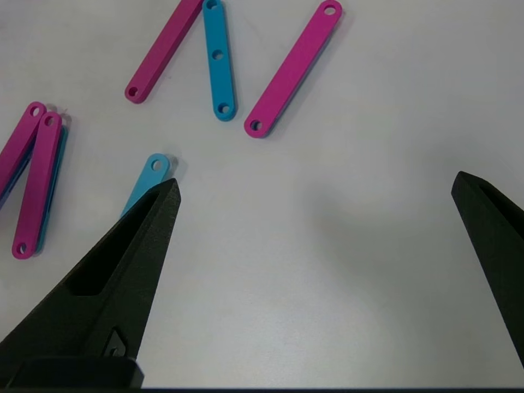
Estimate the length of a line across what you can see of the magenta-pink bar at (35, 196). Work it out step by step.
Actual size ≈ 12.8 cm
Opposite edges: (22, 259), (53, 112)
Apparent size = √((53 - 22)² + (259 - 112)²) = 150 px
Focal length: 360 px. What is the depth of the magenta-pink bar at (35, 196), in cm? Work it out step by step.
Distance = focal length × actual size / apparent size = 360 × 12.8 / 150 = 30.7 cm
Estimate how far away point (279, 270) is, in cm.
26.3
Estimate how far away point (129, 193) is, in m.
0.297
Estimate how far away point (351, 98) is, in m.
0.281
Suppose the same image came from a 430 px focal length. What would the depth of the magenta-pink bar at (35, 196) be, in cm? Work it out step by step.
Distance = focal length × actual size / apparent size = 430 × 12.8 / 150 = 36.7 cm
